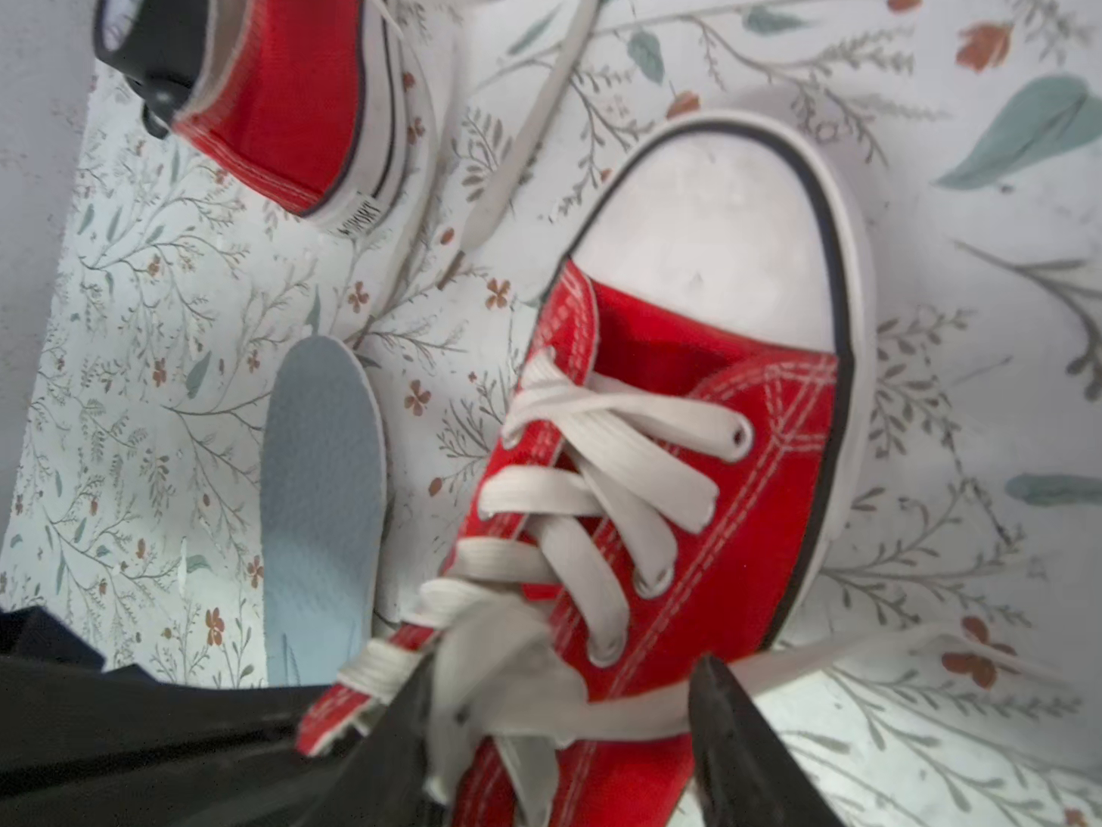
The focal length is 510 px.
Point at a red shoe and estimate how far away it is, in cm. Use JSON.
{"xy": [702, 336], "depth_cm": 11.5}
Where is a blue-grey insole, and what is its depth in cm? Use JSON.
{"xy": [324, 458], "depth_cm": 22.7}
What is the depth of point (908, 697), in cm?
12.1
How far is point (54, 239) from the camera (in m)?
0.489
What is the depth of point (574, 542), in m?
0.104
